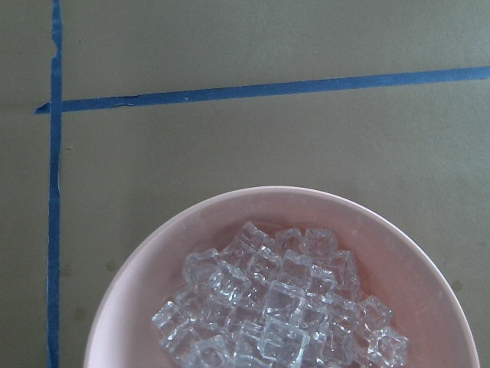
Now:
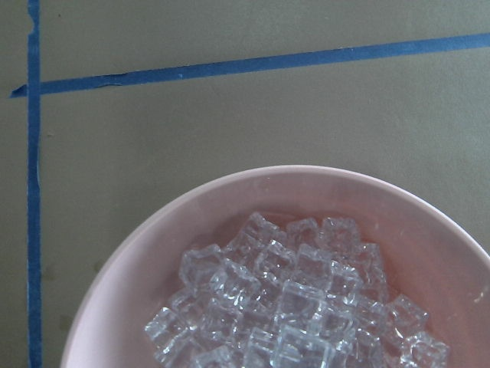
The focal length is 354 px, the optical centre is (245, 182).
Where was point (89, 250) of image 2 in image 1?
[103, 250]
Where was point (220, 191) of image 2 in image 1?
[219, 205]
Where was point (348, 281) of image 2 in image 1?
[325, 282]
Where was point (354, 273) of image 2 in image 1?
[331, 275]
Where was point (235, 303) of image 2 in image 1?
[229, 299]
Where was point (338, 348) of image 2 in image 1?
[316, 338]
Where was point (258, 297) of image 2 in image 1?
[249, 294]
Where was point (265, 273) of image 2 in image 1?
[255, 274]
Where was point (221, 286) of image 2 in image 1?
[218, 284]
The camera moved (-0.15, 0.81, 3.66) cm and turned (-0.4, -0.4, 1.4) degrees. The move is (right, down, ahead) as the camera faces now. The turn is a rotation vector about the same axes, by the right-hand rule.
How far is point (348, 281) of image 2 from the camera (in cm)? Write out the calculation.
Match in image 1: (325, 282)
Lens distortion: small
Without the rotation = (325, 282) rotated by (0.4, 0.4, -1.4) degrees = (330, 277)
Shift in x = 330 - 348 = -18 px
Pixels from centre = 330 - 245 = 85 px
Depth = (focal length * move right - pixels from centre * move ahead) / shift = (354 * (-0.15) - 85 * 3.66) / (-18) = (-53.1 - 311.1) / (-18) = -364.2 / (-18) = 20.2 cm
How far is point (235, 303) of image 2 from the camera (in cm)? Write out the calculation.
Match in image 1: (229, 299)
Lens distortion: small
Without the rotation = (229, 299) rotated by (0.4, 0.4, -1.4) degrees = (234, 297)
Shift in y = 297 - 303 = -6 px, too small to triangulate
Estimated depth ~ 20.2 cm
